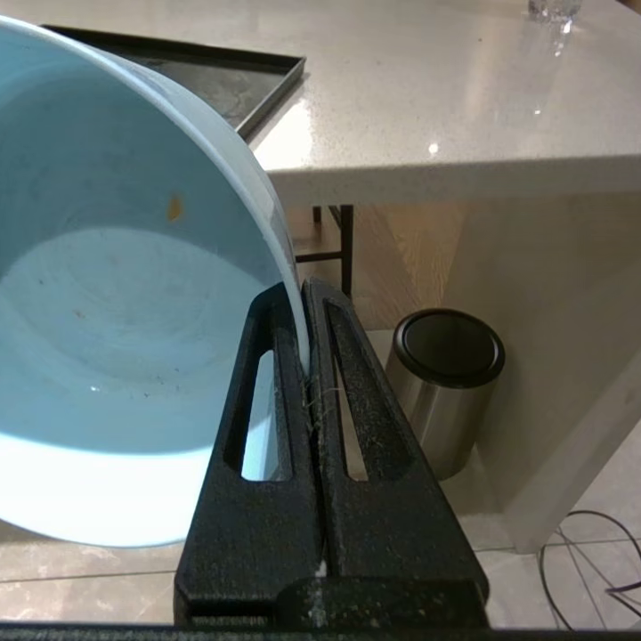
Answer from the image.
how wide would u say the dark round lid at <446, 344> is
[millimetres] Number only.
200
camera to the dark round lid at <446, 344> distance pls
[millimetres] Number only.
1080
